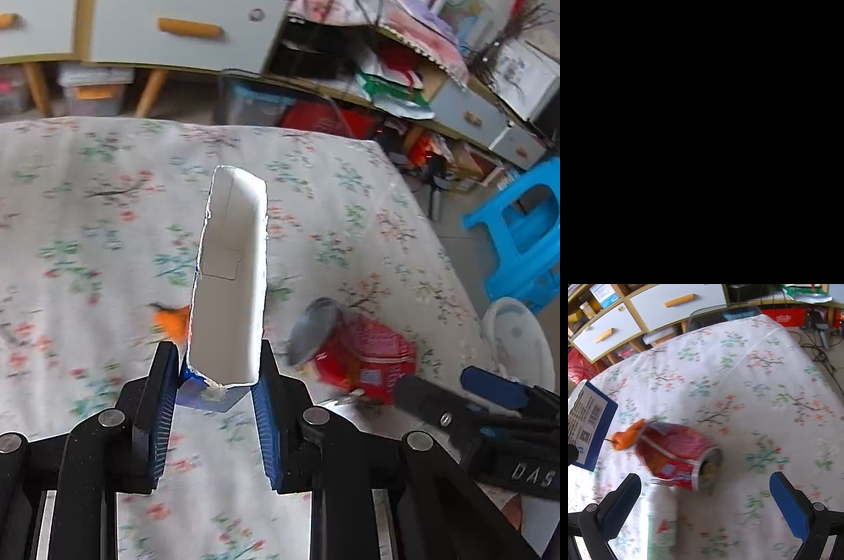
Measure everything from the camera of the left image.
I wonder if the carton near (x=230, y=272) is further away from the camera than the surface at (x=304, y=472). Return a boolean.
True
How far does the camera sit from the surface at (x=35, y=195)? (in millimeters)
The camera is 214 millimeters from the surface at (x=35, y=195).
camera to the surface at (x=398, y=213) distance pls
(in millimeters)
Estimated at 398 millimeters.
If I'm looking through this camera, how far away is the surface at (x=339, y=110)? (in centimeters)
Around 87.7 centimeters.
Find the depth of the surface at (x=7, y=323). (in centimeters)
I'd say 16.7 centimeters.
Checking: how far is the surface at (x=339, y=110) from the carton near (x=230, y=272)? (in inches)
Straight line: 35.6 inches.
